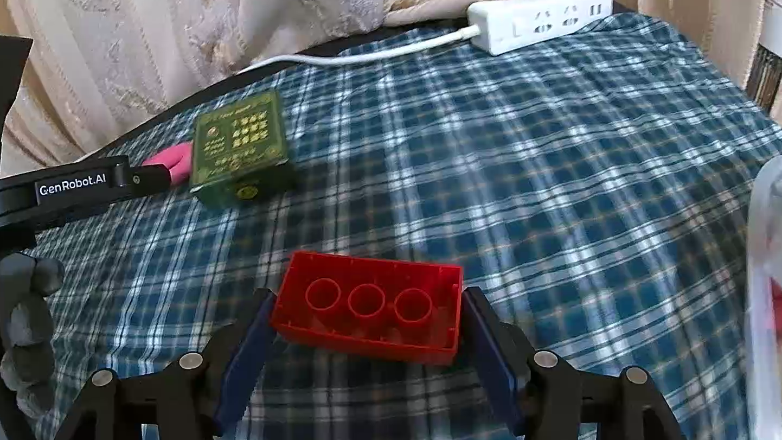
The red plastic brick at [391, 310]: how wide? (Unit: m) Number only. 0.034
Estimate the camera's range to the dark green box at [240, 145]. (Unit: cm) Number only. 19.3
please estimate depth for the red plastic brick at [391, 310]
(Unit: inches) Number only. 4.3
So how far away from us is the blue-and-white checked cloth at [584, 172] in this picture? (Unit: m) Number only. 0.156
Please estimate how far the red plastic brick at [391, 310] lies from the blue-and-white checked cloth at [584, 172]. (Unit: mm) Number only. 130
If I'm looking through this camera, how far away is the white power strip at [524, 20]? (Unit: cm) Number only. 24.4
